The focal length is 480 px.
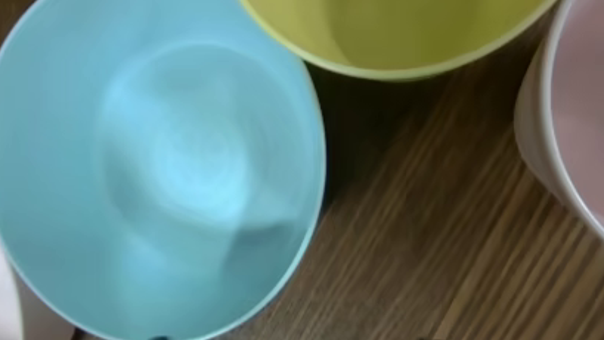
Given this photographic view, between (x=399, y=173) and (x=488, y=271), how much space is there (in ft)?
0.154

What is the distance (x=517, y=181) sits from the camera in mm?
165

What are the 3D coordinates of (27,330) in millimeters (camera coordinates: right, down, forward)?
(-97, 56, 166)

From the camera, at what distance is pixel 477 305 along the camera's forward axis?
170mm

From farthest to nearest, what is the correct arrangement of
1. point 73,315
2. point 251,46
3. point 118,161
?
1. point 118,161
2. point 251,46
3. point 73,315

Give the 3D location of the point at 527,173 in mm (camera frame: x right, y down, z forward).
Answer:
(78, 1, 164)

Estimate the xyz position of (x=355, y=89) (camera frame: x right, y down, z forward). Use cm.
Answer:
(2.0, -3.0, 17.8)

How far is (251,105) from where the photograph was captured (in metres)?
0.187

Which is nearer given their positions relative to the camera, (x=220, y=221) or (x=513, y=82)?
(x=513, y=82)

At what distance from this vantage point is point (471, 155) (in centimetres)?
16.9

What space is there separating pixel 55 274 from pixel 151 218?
0.143 feet

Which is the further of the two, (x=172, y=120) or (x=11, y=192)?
(x=172, y=120)

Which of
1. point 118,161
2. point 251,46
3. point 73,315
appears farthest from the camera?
point 118,161

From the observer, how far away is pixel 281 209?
18.5cm

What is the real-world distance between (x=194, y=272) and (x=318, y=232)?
5.3 centimetres

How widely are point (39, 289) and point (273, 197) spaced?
86 millimetres

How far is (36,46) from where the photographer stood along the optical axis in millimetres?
164

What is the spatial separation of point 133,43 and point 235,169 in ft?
0.203

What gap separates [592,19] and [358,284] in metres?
0.122

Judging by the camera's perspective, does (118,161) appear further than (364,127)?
Yes

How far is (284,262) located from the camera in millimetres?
151

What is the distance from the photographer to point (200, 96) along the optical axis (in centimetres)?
19.2

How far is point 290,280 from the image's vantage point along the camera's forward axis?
18.7 cm
